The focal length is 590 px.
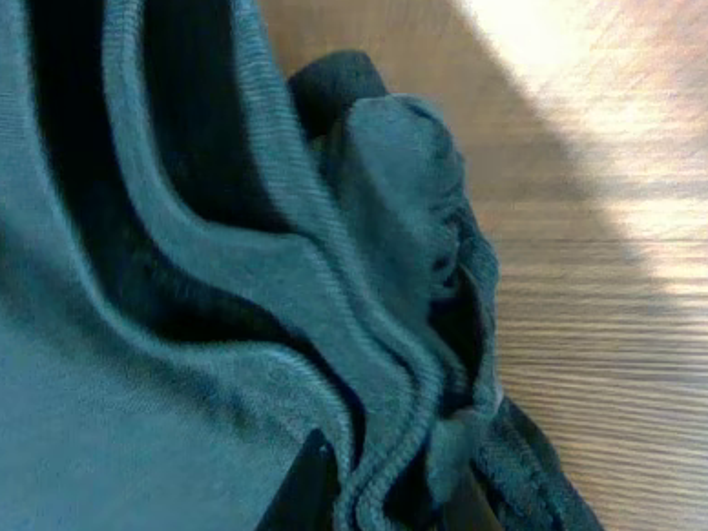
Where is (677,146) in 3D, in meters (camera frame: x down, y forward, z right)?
(-0.025, 0.121, 0.069)

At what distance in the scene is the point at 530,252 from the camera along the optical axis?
0.438 feet

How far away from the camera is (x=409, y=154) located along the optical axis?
0.385ft

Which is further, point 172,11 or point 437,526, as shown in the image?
point 172,11

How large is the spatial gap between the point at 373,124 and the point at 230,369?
66 mm

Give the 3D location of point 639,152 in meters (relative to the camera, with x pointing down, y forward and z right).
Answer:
(-0.024, 0.123, 0.061)

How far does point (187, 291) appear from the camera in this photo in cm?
14.5

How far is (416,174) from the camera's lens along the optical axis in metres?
0.118

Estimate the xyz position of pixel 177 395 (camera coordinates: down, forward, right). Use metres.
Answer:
(0.032, 0.152, -0.044)

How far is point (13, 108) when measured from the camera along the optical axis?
15.1 cm

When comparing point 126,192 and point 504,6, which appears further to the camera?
point 126,192

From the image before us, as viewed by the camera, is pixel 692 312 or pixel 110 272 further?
pixel 110 272

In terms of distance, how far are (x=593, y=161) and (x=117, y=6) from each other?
0.112 m

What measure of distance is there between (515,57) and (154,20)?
0.081 metres

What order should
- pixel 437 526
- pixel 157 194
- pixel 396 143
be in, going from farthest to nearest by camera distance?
1. pixel 157 194
2. pixel 396 143
3. pixel 437 526

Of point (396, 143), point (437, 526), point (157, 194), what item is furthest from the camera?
point (157, 194)

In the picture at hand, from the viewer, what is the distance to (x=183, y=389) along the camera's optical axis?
0.494ft

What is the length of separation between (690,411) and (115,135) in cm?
14.8

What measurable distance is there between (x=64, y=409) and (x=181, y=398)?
4.3cm

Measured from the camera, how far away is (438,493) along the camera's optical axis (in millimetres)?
71

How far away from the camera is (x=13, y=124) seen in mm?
152

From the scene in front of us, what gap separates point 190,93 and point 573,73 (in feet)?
0.277

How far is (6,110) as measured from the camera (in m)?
0.152
